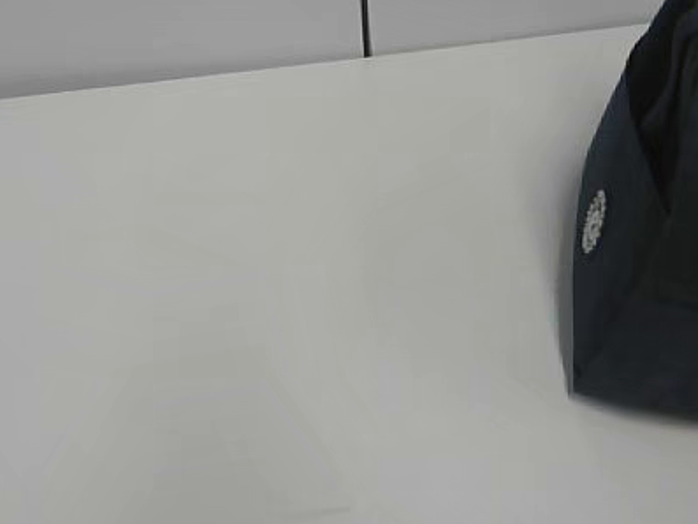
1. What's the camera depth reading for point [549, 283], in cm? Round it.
I'd say 50 cm.
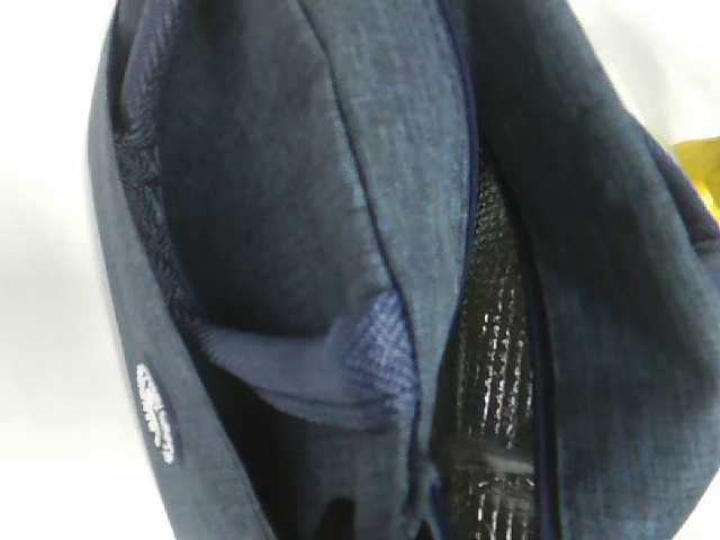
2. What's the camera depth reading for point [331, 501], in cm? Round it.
I'd say 11 cm.
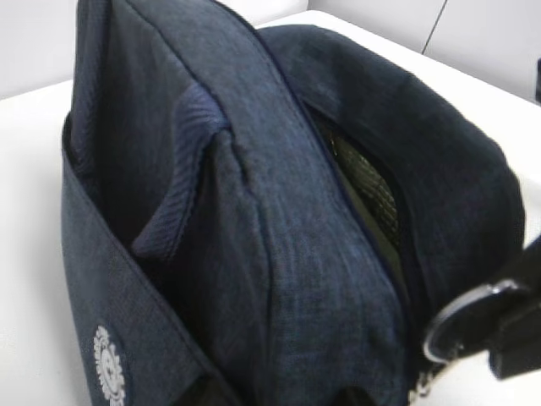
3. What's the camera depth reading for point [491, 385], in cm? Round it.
I'd say 29 cm.
